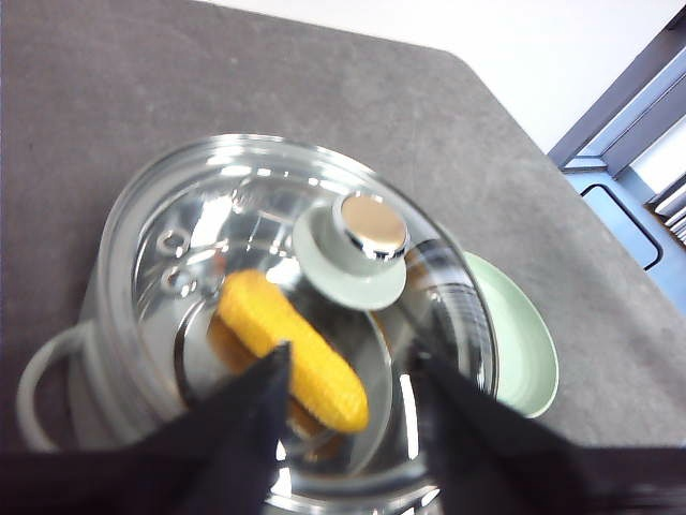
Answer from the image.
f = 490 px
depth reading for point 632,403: 59 cm
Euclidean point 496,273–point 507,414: 52 cm
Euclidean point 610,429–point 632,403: 7 cm
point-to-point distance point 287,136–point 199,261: 32 cm
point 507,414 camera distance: 9 cm
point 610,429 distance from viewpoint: 54 cm
